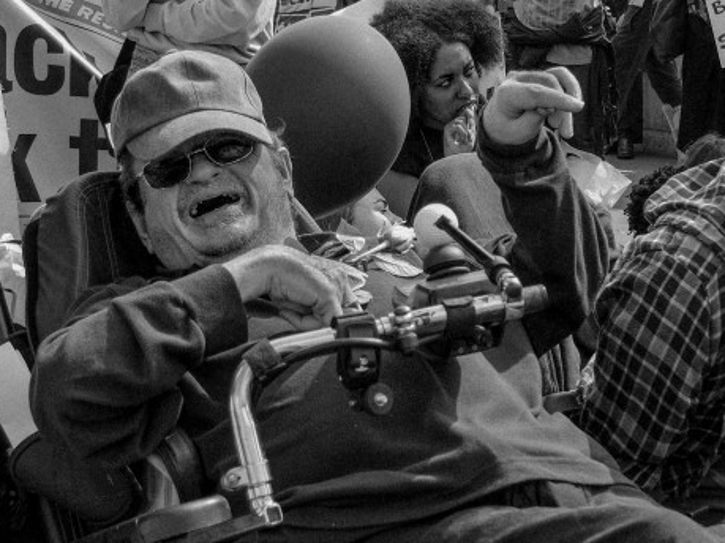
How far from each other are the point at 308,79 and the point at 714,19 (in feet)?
16.6

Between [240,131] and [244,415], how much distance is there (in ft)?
2.56

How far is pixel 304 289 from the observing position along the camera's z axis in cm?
263

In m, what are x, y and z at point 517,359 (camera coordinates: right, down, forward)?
(0.30, 0.17, 3.15)

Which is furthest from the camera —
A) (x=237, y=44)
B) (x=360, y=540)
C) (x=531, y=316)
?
(x=237, y=44)

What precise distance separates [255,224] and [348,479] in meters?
0.59

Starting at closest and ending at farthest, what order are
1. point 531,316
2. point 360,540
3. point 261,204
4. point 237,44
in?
1. point 360,540
2. point 261,204
3. point 531,316
4. point 237,44

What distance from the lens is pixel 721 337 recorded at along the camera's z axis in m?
2.95

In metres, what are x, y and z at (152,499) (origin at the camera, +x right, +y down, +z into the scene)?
(-0.32, 0.35, 2.59)

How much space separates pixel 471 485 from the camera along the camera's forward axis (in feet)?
8.30

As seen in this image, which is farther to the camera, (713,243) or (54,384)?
(713,243)

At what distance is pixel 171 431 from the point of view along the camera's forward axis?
2614mm

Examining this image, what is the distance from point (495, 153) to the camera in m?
3.60

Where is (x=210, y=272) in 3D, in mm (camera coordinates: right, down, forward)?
(-235, 1, 2597)

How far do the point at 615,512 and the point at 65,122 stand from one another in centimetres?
420

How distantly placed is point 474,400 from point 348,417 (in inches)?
8.4

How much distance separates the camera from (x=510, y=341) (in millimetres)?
3181

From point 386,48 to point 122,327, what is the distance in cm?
129

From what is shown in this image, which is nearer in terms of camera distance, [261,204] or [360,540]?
[360,540]

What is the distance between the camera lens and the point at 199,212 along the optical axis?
2.92 meters

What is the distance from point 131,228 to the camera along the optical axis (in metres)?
3.01

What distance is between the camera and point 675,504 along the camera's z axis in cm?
304

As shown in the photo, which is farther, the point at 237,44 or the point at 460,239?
the point at 237,44
